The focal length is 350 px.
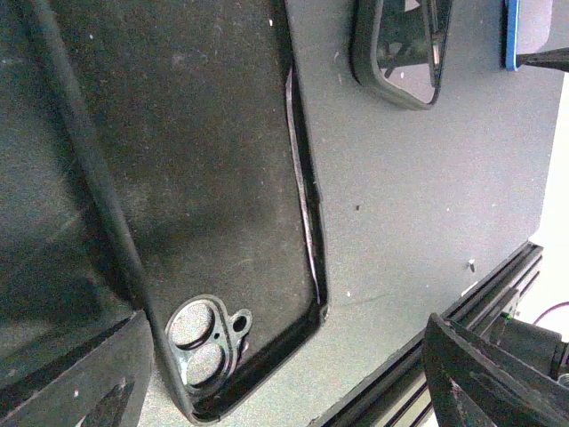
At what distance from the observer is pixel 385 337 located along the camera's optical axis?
0.742 feet

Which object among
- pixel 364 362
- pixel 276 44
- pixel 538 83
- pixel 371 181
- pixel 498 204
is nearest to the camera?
pixel 276 44

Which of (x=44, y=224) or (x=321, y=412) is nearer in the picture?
(x=44, y=224)

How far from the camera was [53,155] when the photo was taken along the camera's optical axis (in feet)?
0.274

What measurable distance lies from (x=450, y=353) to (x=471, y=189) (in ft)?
0.851

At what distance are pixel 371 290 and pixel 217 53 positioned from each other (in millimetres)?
150

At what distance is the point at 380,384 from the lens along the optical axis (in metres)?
0.232

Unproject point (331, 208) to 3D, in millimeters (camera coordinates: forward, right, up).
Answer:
(164, 21, 4)

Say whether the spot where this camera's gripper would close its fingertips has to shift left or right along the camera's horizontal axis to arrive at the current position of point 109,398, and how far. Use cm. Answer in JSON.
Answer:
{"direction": "left", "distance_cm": 4.1}

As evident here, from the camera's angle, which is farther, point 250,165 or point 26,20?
point 250,165

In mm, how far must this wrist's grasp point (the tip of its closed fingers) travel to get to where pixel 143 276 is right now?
45

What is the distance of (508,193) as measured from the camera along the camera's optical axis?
39.0 centimetres

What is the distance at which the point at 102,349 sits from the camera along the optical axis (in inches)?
2.82

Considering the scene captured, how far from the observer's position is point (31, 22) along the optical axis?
0.077 meters

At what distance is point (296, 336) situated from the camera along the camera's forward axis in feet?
0.510

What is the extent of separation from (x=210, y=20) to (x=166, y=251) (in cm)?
7.2

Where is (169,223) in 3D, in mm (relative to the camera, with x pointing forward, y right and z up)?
(108, -36, -2)

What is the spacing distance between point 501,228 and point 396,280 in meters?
0.247

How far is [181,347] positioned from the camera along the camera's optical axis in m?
0.116

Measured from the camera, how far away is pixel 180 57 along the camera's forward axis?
102mm

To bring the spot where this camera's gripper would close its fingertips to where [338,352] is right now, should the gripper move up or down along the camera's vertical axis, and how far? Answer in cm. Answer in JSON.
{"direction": "down", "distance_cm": 4.1}

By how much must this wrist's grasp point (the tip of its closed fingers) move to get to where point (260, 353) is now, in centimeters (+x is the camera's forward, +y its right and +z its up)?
(4.7, -1.1, -2.3)

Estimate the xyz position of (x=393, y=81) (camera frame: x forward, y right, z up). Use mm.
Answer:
(164, 51, 64)

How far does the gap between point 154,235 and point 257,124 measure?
0.053 m

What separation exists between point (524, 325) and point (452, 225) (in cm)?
20.7

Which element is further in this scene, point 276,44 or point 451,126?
point 451,126

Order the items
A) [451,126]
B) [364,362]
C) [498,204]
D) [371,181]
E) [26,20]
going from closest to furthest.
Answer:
[26,20] < [371,181] < [364,362] < [451,126] < [498,204]
